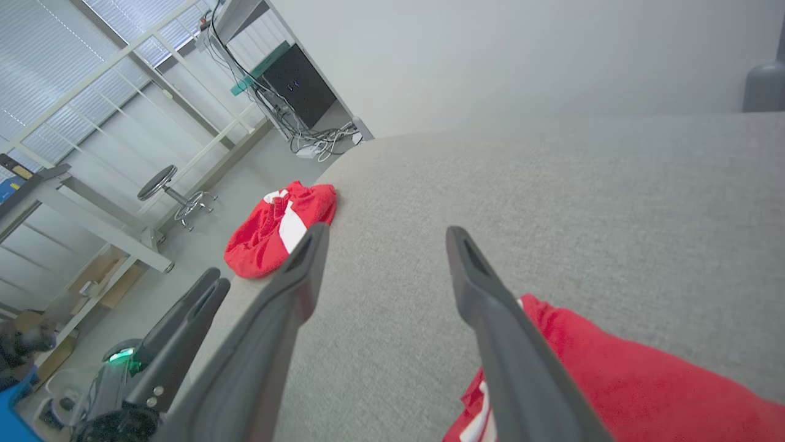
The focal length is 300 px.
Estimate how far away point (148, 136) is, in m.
2.462
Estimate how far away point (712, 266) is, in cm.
16.3
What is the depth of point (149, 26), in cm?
222.2
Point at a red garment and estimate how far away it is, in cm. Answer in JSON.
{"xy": [295, 207], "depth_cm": 41.8}
